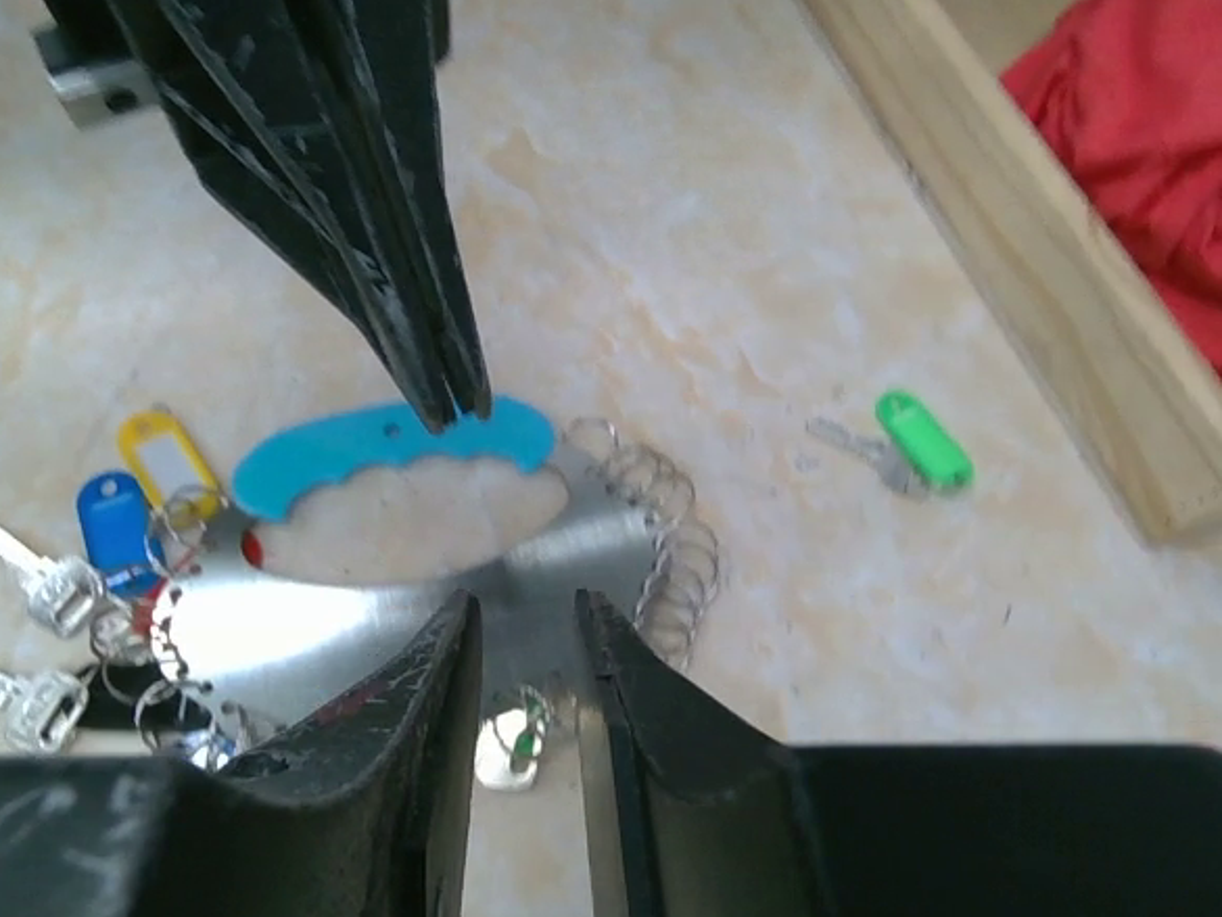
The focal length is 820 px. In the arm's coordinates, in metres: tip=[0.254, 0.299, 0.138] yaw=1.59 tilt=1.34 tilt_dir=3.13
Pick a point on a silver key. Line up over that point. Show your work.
Silver key: at (63, 588)
Where the gripper would land: (489, 734)
Gap right in the picture: about -0.143 m
Gap up in the picture: about 0.044 m
Picture right, in the arm's axes = (cos(yaw), sin(yaw)) = (cos(1.59), sin(1.59)) = (-0.019, 1.000)
Picture up, in the arm's axes = (-sin(yaw), cos(yaw)) = (-1.000, -0.019)
Move = gap right * picture right + gap up * picture up = -0.143 * (-0.019, 1.000) + 0.044 * (-1.000, -0.019) = (-0.041, -0.144) m
Goal = tip + move = (0.254, 0.299) + (-0.041, -0.144) = (0.213, 0.155) m
Distance to move = sqrt((-0.041)^2 + (-0.144)^2) = 0.150 m
Lined up already (within 0.02 m)? 0.150 >= 0.02, so no
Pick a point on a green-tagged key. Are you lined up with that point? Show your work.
Green-tagged key: at (936, 456)
Where the gripper would land: (489, 734)
Gap right in the picture: about 0.170 m
Gap up in the picture: about 0.108 m
Picture right, in the arm's axes = (cos(yaw), sin(yaw)) = (cos(1.59), sin(1.59)) = (-0.019, 1.000)
Picture up, in the arm's axes = (-sin(yaw), cos(yaw)) = (-1.000, -0.019)
Move = gap right * picture right + gap up * picture up = 0.170 * (-0.019, 1.000) + 0.108 * (-1.000, -0.019) = (-0.111, 0.168) m
Goal = tip + move = (0.254, 0.299) + (-0.111, 0.168) = (0.143, 0.467) m
Distance to move = sqrt((-0.111)^2 + 0.168^2) = 0.201 m
Lined up (within 0.02 m)? 0.201 >= 0.02, so no
